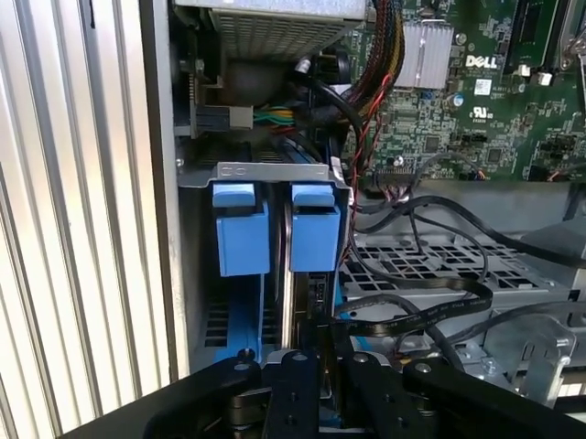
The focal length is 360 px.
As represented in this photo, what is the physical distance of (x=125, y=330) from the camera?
319 mm

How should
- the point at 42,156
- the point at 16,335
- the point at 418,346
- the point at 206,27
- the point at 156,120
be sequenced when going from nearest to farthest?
the point at 156,120 < the point at 206,27 < the point at 418,346 < the point at 42,156 < the point at 16,335

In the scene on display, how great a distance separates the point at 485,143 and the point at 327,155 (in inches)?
6.05

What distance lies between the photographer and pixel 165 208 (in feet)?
0.430

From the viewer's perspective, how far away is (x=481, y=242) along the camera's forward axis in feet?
1.086

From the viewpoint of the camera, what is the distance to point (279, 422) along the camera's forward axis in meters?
0.077

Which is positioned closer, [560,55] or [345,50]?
[345,50]

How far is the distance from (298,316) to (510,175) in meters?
0.253

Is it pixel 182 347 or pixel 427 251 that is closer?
pixel 182 347

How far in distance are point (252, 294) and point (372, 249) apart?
116mm

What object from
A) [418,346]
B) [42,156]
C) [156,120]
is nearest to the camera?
[156,120]

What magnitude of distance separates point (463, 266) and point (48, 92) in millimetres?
337

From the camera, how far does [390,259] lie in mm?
297

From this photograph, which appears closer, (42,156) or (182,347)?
(182,347)

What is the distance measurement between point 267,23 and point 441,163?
0.218m

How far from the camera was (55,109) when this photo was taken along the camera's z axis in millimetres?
259

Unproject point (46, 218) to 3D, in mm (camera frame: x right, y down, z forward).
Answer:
(-192, -5, 280)

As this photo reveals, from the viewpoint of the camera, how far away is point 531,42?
26.0 centimetres

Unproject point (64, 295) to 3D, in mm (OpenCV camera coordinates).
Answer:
(-191, 60, 301)

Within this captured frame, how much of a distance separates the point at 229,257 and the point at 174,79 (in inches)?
2.79

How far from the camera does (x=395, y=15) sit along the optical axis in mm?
194

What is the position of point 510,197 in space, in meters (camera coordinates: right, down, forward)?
(0.204, -0.025, 0.336)

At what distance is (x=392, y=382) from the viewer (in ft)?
0.304
